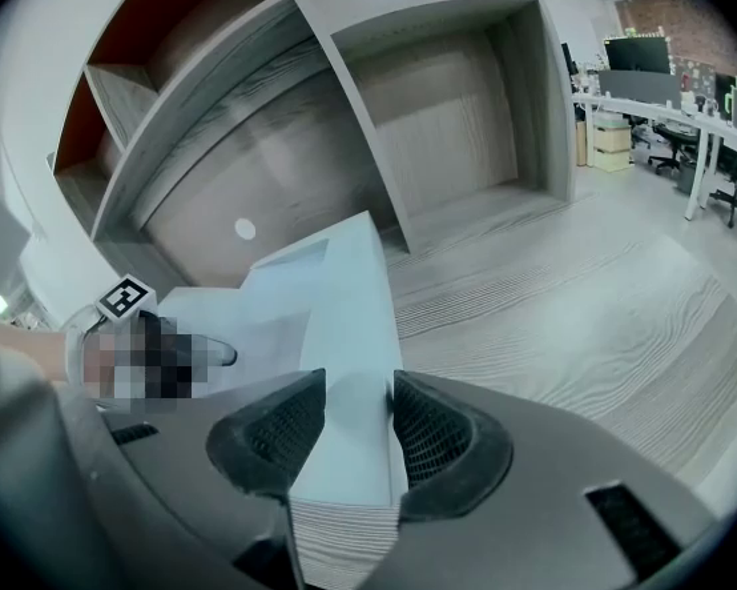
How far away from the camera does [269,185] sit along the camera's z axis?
0.31m

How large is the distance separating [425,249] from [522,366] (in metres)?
0.18

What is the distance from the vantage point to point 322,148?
27.2 cm

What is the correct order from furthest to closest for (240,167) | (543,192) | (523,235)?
(240,167)
(543,192)
(523,235)

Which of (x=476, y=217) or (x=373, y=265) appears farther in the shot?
(x=476, y=217)

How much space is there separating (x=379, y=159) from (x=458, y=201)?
20.1 centimetres

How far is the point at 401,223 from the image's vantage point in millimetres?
239

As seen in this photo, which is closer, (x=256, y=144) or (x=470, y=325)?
(x=470, y=325)

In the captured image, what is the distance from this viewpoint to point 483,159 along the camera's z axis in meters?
0.28

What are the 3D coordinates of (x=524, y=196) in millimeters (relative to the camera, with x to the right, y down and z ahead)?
(253, -153, 254)

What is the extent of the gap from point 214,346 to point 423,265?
278 mm

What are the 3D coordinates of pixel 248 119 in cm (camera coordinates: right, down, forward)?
(-19.4, -27.9, 22.2)

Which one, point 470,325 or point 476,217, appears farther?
point 476,217

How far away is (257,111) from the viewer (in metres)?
0.22

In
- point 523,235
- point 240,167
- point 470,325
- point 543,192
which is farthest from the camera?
point 240,167

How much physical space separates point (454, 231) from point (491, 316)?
0.487 feet

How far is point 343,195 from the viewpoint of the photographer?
330 mm

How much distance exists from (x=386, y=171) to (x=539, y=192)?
0.27 metres

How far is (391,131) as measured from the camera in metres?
0.26

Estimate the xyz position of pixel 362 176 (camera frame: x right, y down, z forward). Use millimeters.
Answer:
(-10, -202, 308)

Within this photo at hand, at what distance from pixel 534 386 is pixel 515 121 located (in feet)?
1.28

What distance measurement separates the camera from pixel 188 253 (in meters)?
0.40

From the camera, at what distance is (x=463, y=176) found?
0.31 metres
